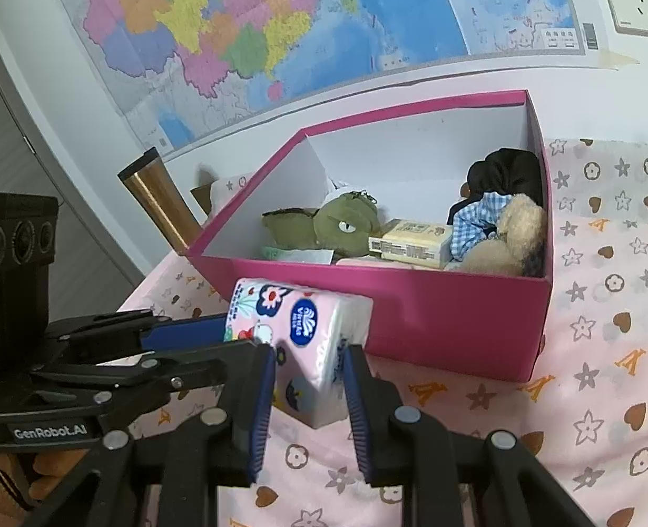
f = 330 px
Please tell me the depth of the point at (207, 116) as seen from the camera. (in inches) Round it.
21
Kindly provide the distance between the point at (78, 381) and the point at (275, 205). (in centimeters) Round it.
31
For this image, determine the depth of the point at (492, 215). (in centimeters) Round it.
21
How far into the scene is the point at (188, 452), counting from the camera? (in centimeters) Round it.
6
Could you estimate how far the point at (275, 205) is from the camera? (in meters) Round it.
0.38
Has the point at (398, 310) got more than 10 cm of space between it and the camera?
Yes
